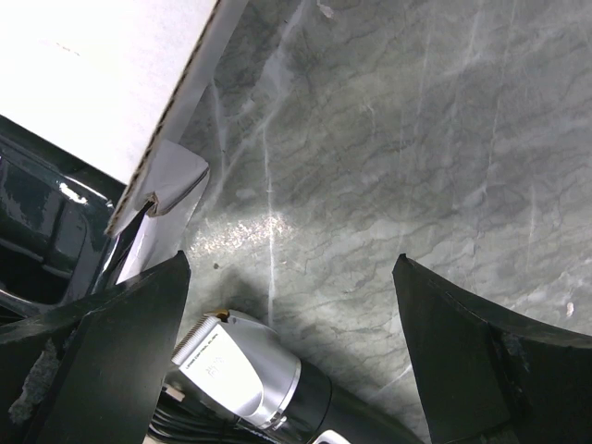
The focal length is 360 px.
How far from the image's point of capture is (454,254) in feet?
0.58

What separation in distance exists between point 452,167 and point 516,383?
0.11 meters

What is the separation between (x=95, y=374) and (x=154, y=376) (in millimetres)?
35

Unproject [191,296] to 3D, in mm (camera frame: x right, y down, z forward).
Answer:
(-61, 42, 198)

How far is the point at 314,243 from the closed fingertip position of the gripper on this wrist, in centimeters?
3.4

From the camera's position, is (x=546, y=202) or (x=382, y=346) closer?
(x=546, y=202)

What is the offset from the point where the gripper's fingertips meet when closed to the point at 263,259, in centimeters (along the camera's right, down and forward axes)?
(-1.5, 0.2, 3.7)

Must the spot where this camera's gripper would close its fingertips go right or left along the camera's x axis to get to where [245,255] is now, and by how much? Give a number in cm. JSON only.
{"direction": "left", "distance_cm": 2.4}

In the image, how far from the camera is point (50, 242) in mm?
115

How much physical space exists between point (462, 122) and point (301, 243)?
0.299 feet

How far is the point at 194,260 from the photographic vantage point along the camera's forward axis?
0.19m

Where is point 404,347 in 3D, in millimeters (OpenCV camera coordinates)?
(57, 71, 202)

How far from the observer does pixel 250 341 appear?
179mm

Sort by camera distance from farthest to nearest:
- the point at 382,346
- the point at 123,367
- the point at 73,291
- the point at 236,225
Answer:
the point at 382,346, the point at 236,225, the point at 73,291, the point at 123,367

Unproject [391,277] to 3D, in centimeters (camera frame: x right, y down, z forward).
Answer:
(4.5, 2.9, 18.5)

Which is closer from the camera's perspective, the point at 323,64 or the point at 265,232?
the point at 323,64

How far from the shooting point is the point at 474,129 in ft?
0.51

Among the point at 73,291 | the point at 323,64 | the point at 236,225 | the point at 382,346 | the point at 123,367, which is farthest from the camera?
the point at 382,346

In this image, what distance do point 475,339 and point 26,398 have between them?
0.09 metres

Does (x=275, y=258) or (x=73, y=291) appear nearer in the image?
(x=73, y=291)

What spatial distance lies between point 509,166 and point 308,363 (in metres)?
0.14

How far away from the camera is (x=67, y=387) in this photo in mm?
74

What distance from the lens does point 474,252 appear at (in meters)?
0.18

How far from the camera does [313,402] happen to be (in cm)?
18.1

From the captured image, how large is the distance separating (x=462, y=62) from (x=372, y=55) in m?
0.04

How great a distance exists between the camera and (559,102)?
14.8 cm

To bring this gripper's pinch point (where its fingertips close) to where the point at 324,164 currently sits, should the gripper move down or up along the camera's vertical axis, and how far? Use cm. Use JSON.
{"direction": "up", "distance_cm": 4.4}
